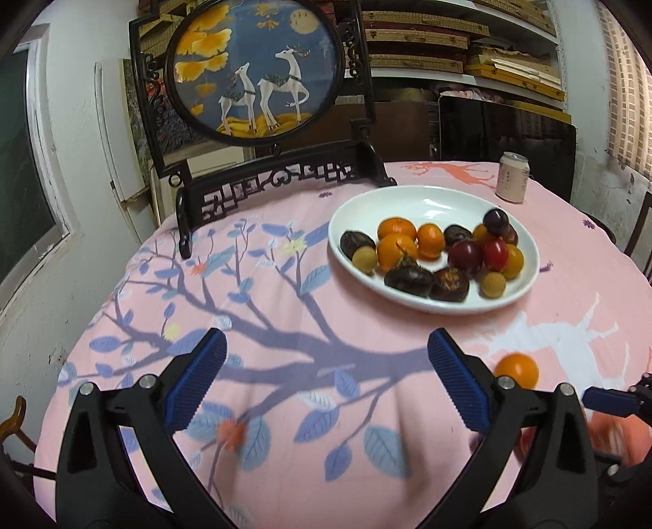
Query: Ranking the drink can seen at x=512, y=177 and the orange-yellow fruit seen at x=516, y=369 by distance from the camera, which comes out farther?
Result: the drink can
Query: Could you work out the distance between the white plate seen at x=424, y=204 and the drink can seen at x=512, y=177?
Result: roughly 8.1in
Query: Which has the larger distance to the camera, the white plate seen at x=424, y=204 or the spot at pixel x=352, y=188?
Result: the spot at pixel x=352, y=188
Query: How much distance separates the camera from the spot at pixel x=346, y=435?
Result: roughly 5.3in
